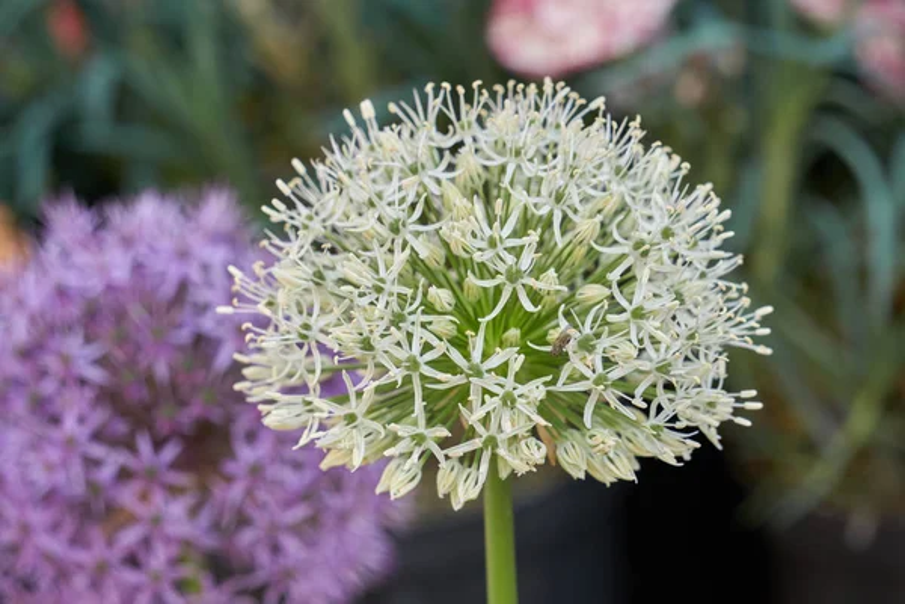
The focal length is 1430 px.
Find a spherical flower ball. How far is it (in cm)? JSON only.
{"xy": [495, 293], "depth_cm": 28.5}
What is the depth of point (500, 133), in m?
0.292
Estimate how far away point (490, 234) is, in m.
0.275
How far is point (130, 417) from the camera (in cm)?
34.1
